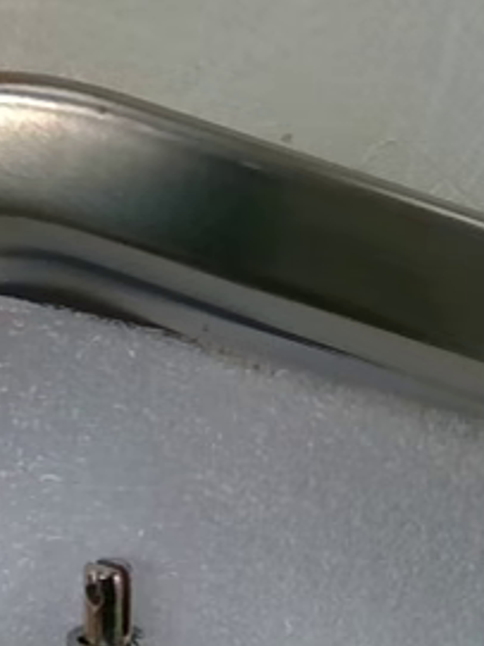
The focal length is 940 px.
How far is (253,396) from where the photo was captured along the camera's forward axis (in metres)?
0.111

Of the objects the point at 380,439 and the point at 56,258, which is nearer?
the point at 56,258

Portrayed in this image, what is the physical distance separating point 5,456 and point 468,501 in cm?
5.7

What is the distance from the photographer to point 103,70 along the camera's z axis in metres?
0.108

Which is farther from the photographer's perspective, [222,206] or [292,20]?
[292,20]

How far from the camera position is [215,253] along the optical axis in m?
0.084

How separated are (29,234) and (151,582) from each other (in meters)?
0.050

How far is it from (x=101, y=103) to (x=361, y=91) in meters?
0.041

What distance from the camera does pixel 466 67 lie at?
0.370ft

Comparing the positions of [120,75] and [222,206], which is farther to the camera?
[120,75]

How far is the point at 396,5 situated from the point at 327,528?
6.1 centimetres

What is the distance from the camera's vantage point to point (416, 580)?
118 millimetres

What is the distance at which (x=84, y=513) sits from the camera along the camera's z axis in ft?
0.363

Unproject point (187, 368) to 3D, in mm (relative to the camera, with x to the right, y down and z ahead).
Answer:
(-6, 5, 109)

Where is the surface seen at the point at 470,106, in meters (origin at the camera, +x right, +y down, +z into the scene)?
(0.026, -0.024, 0.113)

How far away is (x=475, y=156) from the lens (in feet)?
0.375

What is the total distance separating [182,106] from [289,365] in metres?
0.032

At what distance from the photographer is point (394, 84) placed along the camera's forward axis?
0.112 metres

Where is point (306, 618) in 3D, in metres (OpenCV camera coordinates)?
(0.008, 0.037, 0.117)

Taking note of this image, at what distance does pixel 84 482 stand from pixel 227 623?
1.02 inches

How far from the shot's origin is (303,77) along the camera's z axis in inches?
4.36
